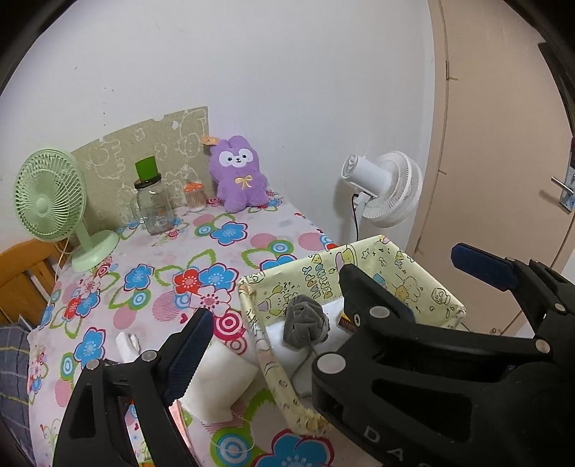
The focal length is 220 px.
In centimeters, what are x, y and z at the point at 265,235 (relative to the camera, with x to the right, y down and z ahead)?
(-5.0, -3.2, 45.5)

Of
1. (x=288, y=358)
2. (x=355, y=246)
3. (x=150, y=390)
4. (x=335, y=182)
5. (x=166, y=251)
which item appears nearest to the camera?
(x=150, y=390)

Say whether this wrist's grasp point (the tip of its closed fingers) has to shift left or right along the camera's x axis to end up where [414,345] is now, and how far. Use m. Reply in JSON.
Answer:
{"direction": "right", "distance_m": 0.037}

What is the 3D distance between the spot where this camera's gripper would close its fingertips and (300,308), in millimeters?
100

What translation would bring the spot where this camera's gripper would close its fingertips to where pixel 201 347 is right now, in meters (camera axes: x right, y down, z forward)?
(-0.043, 0.012, -0.036)

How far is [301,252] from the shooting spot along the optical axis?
1.337 feet

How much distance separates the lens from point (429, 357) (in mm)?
50

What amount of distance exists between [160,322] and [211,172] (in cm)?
40.9

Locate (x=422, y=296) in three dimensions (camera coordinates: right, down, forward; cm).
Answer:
(15.2, 5.2, 21.7)

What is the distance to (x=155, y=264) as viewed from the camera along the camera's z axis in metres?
0.39

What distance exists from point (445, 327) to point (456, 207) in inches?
38.86

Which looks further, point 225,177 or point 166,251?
point 225,177

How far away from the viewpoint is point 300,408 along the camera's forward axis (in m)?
0.12

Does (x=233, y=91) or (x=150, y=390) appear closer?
(x=150, y=390)

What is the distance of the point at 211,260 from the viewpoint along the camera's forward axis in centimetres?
39.6

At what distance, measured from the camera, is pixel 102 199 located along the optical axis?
46.2cm

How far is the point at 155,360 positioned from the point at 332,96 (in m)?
0.82

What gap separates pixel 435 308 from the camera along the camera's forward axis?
0.20 m

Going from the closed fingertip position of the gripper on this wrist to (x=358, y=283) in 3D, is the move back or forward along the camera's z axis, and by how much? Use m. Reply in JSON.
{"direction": "back", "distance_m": 0.037}

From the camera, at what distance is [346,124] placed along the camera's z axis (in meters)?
0.70

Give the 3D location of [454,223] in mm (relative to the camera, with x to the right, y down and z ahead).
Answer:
(839, -138, 891)

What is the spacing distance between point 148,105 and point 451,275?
150.5 centimetres

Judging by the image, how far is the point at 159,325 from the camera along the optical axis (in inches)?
10.91

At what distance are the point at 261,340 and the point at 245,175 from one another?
17.91 inches

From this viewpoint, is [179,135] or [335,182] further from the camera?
[335,182]

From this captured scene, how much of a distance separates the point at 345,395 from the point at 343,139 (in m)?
0.84

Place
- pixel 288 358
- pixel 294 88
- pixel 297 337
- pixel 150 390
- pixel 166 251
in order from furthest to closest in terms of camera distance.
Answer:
pixel 294 88
pixel 166 251
pixel 288 358
pixel 297 337
pixel 150 390
